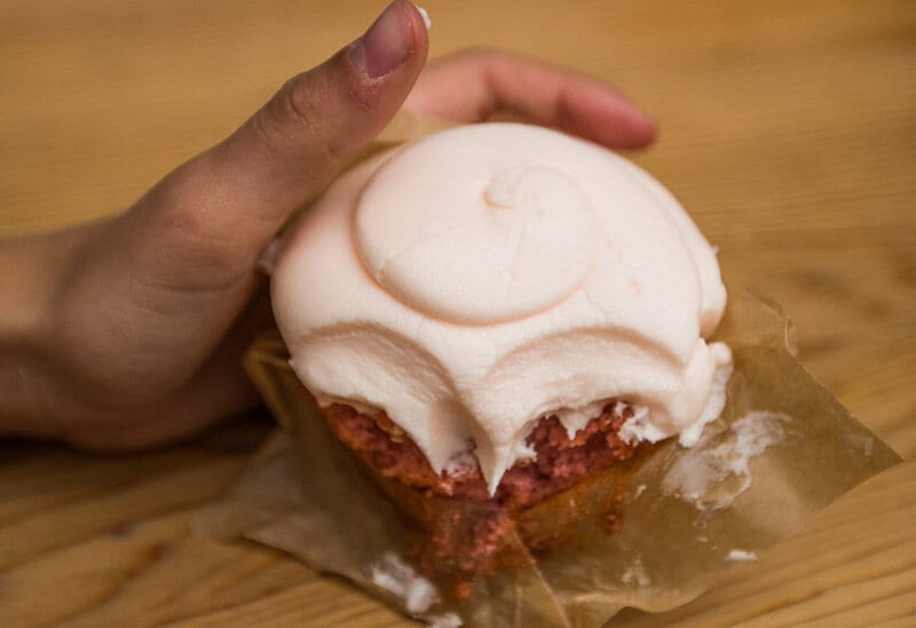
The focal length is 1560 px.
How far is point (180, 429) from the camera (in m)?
0.304
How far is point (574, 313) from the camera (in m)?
0.249
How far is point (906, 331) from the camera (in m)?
0.330
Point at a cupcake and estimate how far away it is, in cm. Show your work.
Position in the image: (502, 329)
Edges: (275, 274), (725, 384)
Apparent size = sqrt((725 - 275)^2 + (384 - 274)^2) = 463 px
Physical size ≈ 7.6 cm
Depth = focal length * physical size / apparent size = 1560 * 7.6 / 463 = 25.6 cm
